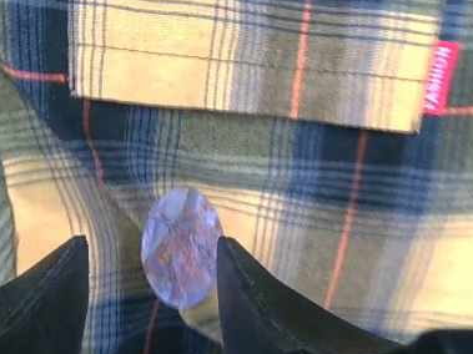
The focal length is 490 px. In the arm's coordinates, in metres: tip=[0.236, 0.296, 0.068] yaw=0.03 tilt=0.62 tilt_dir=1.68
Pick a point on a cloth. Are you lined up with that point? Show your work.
Cloth: at (99, 46)
Spot straight below the gripper: (157, 222)
Offset right in the image ≈ -0.017 m
Offset up in the image ≈ 0.060 m
Image right, in the arm's axes = (cos(yaw), sin(yaw)) = (cos(0.03), sin(0.03)) = (1.000, 0.030)
Image up, in the arm's axes = (-sin(yaw), cos(yaw)) = (-0.030, 1.000)
Move = offset right × image right + offset up × image up = -0.017 × (1.000, 0.030) + 0.060 × (-0.030, 1.000) = (-0.019, 0.059) m
New position = tip + move = (0.236, 0.296) + (-0.019, 0.059) = (0.217, 0.355) m
Distance to move = √((-0.019)² + 0.059²) = 0.062 m
Lined up (within 0.02 m)? 0.062 ≥ 0.02, so no
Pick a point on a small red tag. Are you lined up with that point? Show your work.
Small red tag: at (446, 55)
Spot straight below the gripper: (157, 222)
Offset right in the image ≈ 0.097 m
Offset up in the image ≈ 0.057 m
Image right, in the arm's axes = (cos(yaw), sin(yaw)) = (cos(0.03), sin(0.03)) = (1.000, 0.030)
Image up, in the arm's axes = (-sin(yaw), cos(yaw)) = (-0.030, 1.000)
Move = offset right × image right + offset up × image up = 0.097 × (1.000, 0.030) + 0.057 × (-0.030, 1.000) = (0.095, 0.060) m
New position = tip + move = (0.236, 0.296) + (0.095, 0.060) = (0.331, 0.356) m
Distance to move = √(0.095² + 0.060²) = 0.112 m
Lined up (within 0.02 m)? 0.112 ≥ 0.02, so no
